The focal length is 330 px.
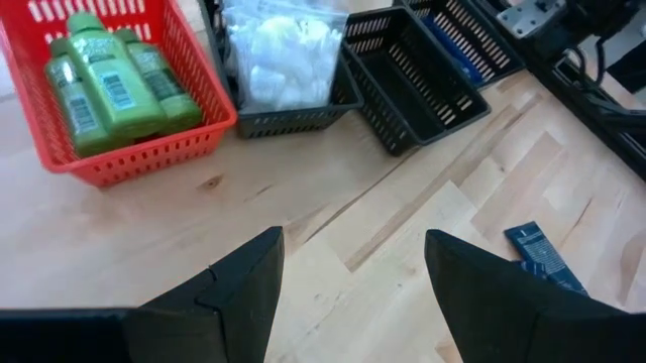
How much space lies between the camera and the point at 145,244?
0.23 meters

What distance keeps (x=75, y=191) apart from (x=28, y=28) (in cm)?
12.4

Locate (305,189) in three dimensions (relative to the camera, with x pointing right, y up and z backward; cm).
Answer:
(-1.8, -0.4, -28.6)

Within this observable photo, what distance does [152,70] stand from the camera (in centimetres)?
25.5

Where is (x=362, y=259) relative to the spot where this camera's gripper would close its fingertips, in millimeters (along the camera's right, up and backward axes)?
(21, -44, -164)

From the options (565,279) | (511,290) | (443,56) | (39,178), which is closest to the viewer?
(511,290)

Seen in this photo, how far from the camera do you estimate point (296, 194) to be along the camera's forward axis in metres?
0.28

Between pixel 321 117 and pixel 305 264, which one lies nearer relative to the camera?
pixel 305 264

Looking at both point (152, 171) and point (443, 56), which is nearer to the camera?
point (152, 171)

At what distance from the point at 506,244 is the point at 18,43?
43.3 cm

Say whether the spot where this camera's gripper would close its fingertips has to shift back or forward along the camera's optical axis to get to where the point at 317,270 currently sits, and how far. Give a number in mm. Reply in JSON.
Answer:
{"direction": "forward", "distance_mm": 148}

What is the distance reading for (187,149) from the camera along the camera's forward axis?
23.7cm

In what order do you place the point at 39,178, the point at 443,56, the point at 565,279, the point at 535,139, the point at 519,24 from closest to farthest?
the point at 39,178
the point at 565,279
the point at 443,56
the point at 535,139
the point at 519,24

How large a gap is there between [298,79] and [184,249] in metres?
0.16

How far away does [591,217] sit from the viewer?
0.39 metres

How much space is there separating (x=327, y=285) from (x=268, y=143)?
0.13 metres

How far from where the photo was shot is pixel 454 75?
343 mm

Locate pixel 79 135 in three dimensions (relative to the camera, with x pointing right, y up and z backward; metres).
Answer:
(-0.165, 0.033, -0.217)

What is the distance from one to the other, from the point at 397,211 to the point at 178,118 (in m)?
0.20

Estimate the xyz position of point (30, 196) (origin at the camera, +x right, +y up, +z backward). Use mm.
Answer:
(-199, -8, -218)

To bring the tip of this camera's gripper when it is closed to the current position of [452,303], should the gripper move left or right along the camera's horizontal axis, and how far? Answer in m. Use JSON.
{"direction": "right", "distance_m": 0.024}

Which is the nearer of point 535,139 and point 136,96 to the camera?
point 136,96

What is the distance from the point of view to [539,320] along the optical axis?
0.06m

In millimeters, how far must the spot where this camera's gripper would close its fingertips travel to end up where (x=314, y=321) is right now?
156

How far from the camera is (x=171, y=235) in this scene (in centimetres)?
23.5

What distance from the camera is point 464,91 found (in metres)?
0.34

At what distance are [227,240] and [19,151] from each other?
0.515 ft
